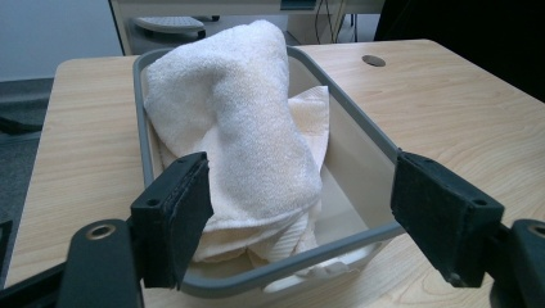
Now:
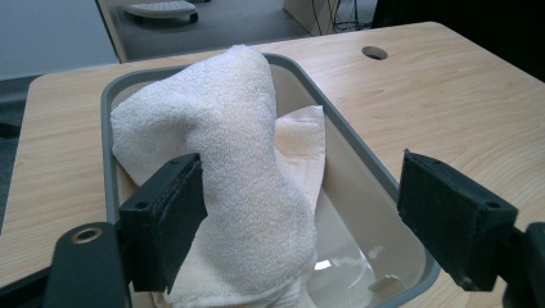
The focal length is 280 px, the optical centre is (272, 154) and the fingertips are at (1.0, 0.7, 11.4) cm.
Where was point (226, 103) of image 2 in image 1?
[251, 58]
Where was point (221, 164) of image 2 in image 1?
[244, 106]
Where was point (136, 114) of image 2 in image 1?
[172, 67]
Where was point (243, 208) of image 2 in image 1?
[262, 142]
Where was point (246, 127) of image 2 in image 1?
[266, 78]
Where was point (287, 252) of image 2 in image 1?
[298, 183]
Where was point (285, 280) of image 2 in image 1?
[296, 208]
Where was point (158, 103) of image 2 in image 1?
[192, 56]
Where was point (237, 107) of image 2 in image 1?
[259, 62]
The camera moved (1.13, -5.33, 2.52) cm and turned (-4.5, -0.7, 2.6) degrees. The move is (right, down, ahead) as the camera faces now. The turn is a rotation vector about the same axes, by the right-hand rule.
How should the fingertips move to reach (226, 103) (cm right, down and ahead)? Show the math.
Same point in image 1: (251, 58)
Lens distortion: small
Without the rotation = (251, 58) rotated by (4.5, 0.7, -2.6) degrees = (249, 34)
Shift in y = 34 - 103 = -69 px
Pixels from centre = 34 - 154 = -120 px
Depth = (focal length * move down - pixels from centre * move ahead) / shift = (280 * (-5.33) - (-120) * 2.52) / (-69) = (-1492.4 - (-302.4)) / (-69) = -1190 / (-69) = 17.2 cm
Right of the camera = (x - centre x) * depth / focal length = (226 - 272) * 17.2 / 280 = -2.8 cm
Down from the camera = (y - centre y) * depth / focal length = (103 - 154) * 17.2 / 280 = -3.1 cm
From the fingertips = (right, down, depth) - fingertips = (-2.8, -3.1, 17.2) - (1.0, 0.7, 11.4) = (-3.8, -3.8, 5.8) cm
If I closed now, would that point be between the fingertips? no
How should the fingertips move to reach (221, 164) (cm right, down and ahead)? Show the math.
Same point in image 1: (244, 106)
Lens distortion: small
Without the rotation = (244, 106) rotated by (4.5, 0.7, -2.6) degrees = (244, 84)
Shift in y = 84 - 164 = -80 px
Pixels from centre = 84 - 154 = -70 px
Depth = (focal length * move down - pixels from centre * move ahead) / shift = (280 * (-5.33) - (-70) * 2.52) / (-80) = (-1492.4 - (-176.4)) / (-80) = -1316 / (-80) = 16.4 cm
Right of the camera = (x - centre x) * depth / focal length = (221 - 272) * 16.4 / 280 = -3.0 cm
Down from the camera = (y - centre y) * depth / focal length = (164 - 154) * 16.4 / 280 = 0.6 cm
From the fingertips = (right, down, depth) - fingertips = (-3.0, 0.6, 16.4) - (1.0, 0.7, 11.4) = (-4.0, -0.1, 5.0) cm
If I closed now, would that point be between the fingertips? no
